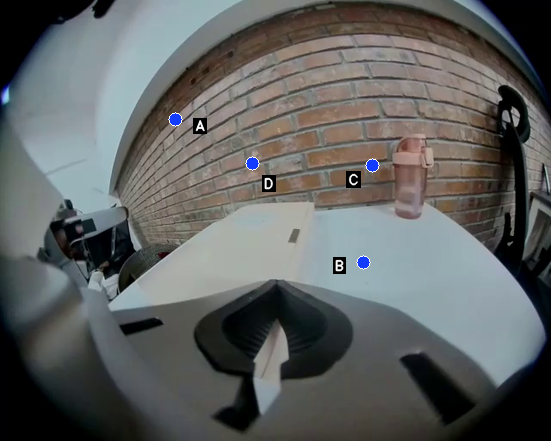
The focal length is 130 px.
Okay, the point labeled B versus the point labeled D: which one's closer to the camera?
The point labeled B.

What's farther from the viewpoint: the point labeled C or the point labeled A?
The point labeled A.

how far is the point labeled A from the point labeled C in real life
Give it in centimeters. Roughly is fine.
81 cm.

